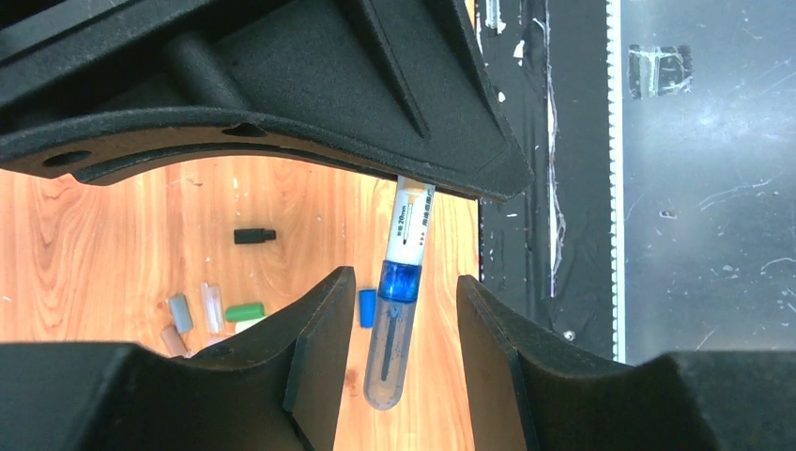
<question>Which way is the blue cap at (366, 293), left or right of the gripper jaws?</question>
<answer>left</answer>
